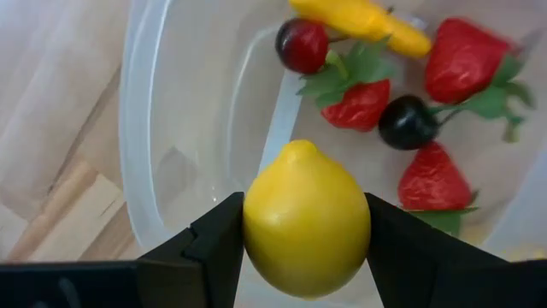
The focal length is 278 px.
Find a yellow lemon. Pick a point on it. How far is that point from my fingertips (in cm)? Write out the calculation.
Where the fingertips would meet: at (301, 205), depth ≈ 11.0 cm
Yellow lemon: at (307, 217), depth ≈ 7.8 cm
Forward = object depth − fingertip depth = 7.8 − 11.0 = -3.2 cm
Right of the fingertips ≈ -0.1 cm
Down from the fingertips ≈ -0.2 cm
Total distance = √(forward² + right² + down²) = √((-3.2)² + (-0.1)² + (-0.2)²) = 3.2 cm
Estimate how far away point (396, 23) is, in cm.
11.3
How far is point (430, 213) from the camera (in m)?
0.129
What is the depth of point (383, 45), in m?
0.114
